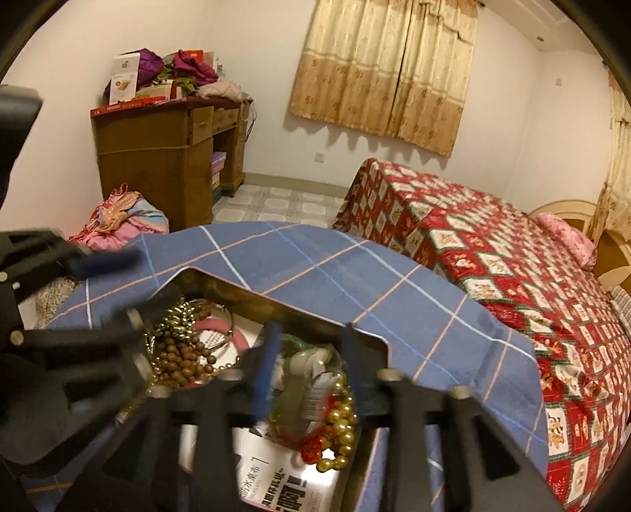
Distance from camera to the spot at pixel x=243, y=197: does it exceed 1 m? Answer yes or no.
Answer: yes
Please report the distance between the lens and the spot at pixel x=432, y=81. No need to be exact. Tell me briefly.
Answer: Around 1.4 m.
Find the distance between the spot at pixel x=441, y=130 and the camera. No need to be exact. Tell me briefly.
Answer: It's about 1.7 m away.
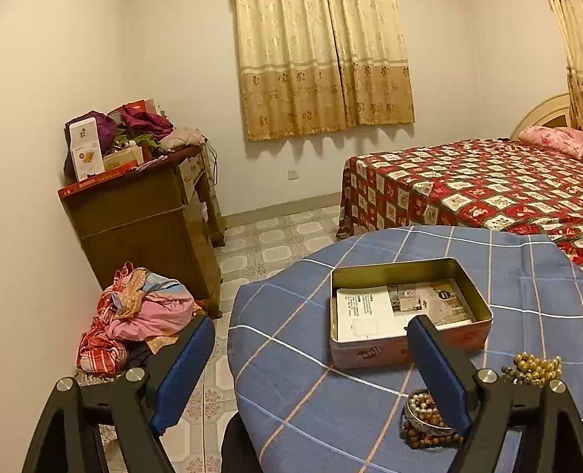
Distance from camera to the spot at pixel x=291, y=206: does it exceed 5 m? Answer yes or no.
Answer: no
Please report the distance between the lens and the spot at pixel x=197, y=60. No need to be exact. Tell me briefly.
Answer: Around 1.8 m.
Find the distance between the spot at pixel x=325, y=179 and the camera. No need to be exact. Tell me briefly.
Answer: It's about 2.4 m away.
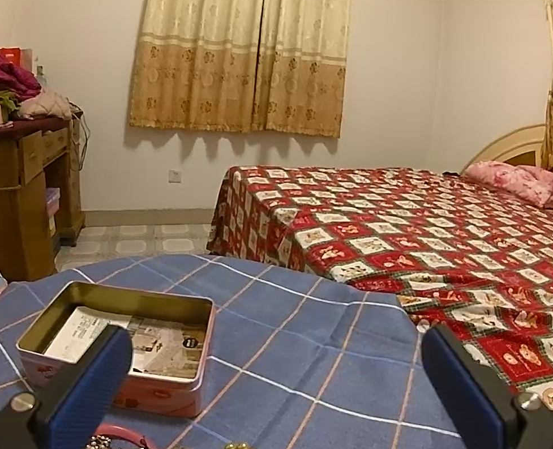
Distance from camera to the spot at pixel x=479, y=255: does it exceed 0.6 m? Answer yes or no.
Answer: yes
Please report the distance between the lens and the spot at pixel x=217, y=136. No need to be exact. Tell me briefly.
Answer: Around 2.4 m.
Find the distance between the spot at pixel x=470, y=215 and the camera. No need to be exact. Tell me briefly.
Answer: It's about 1.2 m away.
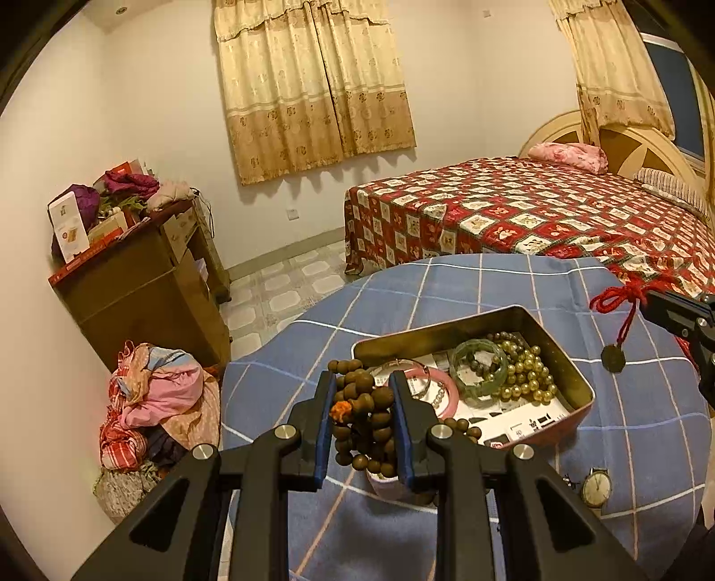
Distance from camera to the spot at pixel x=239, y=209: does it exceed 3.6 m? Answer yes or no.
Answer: no
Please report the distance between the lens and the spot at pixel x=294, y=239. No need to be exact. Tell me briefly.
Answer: Around 2.2 m.
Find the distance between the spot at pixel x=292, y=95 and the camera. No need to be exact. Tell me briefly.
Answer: It's about 1.5 m away.
